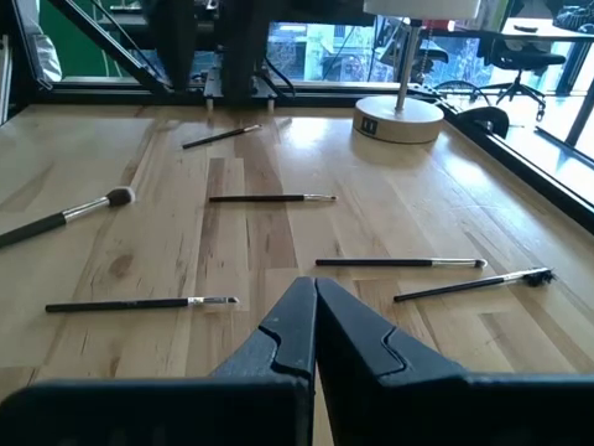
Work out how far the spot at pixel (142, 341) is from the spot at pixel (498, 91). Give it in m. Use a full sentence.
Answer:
Measured point to point, the spot at pixel (142, 341) and the spot at pixel (498, 91) are 3.778 m apart.
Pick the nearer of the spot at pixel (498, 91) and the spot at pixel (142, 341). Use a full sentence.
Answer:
The spot at pixel (498, 91) and the spot at pixel (142, 341) differ in depth, and the closer of them is the spot at pixel (142, 341).
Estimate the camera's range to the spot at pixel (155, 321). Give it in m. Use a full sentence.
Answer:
From the viewpoint of this photo, the spot at pixel (155, 321) is 0.291 m away.
